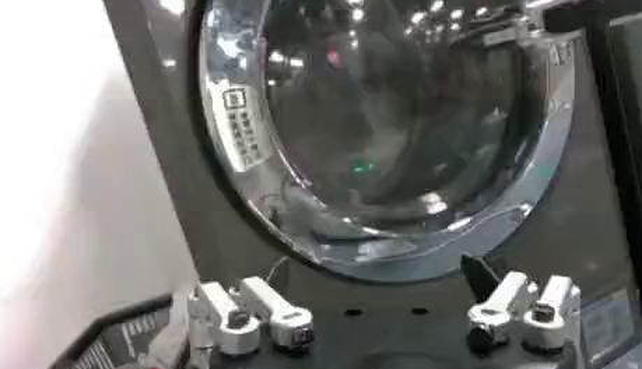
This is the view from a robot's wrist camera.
distance camera to pixel [206, 189] (cm) ... 59
range to the door at pixel [386, 80] (cm) ... 65
pixel [279, 201] depth (from camera) (cm) ... 59
